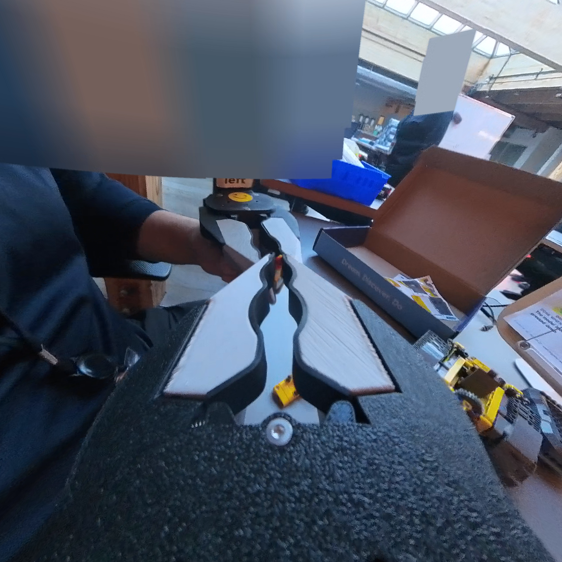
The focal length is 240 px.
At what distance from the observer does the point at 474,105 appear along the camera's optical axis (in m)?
2.358

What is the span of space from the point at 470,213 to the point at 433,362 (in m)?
0.464

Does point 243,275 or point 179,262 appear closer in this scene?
point 243,275

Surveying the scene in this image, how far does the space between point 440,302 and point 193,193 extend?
7.768 feet

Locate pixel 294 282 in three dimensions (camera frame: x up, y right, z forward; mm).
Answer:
(0, 6, 109)

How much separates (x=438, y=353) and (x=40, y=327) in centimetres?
41.6

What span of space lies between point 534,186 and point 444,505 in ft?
2.330

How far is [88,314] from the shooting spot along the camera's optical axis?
8.97 inches

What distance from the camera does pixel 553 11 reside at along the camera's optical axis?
349.9 centimetres

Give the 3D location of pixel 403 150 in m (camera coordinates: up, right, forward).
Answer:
(0.962, 0.902, 1.736)

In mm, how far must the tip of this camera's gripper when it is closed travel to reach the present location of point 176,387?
102

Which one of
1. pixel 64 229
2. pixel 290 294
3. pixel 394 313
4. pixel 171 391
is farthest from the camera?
pixel 394 313

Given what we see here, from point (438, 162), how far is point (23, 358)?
0.827 m

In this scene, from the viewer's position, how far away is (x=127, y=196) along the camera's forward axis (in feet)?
1.154

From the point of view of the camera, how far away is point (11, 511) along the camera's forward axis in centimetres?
14.1

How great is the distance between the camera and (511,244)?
0.510 metres

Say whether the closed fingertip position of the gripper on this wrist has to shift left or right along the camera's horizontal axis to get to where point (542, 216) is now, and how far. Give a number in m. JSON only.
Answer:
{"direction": "right", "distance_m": 0.546}

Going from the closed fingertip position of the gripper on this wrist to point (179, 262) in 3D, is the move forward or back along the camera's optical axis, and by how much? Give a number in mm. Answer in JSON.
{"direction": "forward", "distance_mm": 199}

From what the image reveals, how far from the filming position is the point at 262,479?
0.045 metres

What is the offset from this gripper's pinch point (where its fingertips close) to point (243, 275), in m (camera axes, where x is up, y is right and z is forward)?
(-0.011, -0.017, -0.039)

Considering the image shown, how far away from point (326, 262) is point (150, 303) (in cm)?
82.4

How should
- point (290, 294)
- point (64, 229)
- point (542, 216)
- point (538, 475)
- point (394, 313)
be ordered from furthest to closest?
point (542, 216), point (394, 313), point (538, 475), point (64, 229), point (290, 294)

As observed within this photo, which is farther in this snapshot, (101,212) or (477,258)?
(477,258)

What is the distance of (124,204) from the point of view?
34.3cm

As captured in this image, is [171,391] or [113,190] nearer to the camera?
[171,391]

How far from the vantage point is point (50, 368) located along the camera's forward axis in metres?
0.181

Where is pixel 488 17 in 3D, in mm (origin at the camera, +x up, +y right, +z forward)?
(3999, 3159, 3582)
